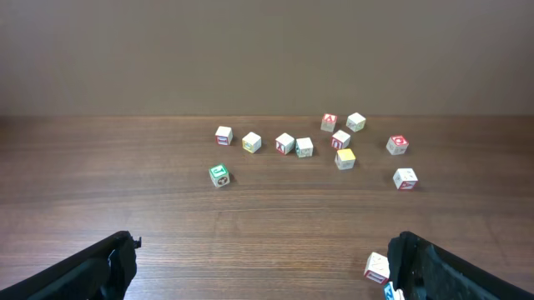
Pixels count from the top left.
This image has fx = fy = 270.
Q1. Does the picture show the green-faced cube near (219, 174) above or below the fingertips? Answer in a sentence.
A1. The green-faced cube near (219, 174) appears above the fingertips in the picture.

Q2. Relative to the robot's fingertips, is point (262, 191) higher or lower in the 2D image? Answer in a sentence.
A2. Point (262, 191) is higher in the 2D image.

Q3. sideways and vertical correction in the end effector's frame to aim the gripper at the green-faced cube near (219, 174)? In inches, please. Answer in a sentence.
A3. To center the green-faced cube near (219, 174) on the tool axis, the gripper moves 3.6 inches left and 7.9 inches down.

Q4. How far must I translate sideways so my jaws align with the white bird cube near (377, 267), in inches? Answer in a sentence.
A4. To line the gripper up with the white bird cube near (377, 267), it needs to move 6.4 inches right.

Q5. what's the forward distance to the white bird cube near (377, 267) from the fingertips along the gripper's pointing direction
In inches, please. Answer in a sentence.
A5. Only counting the approach direction, the white bird cube near (377, 267) is forward of the fingertip plane by 8.2 inches.

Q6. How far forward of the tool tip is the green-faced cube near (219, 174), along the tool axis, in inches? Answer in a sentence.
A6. Measured along the approach axis, the fingertips are short of the green-faced cube near (219, 174) by 14.9 inches.

